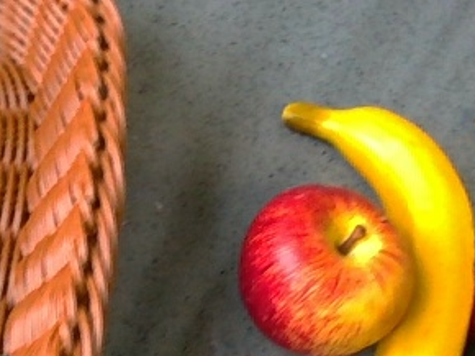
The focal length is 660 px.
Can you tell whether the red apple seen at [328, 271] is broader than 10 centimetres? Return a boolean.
False
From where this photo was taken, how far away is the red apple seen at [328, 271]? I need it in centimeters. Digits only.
25
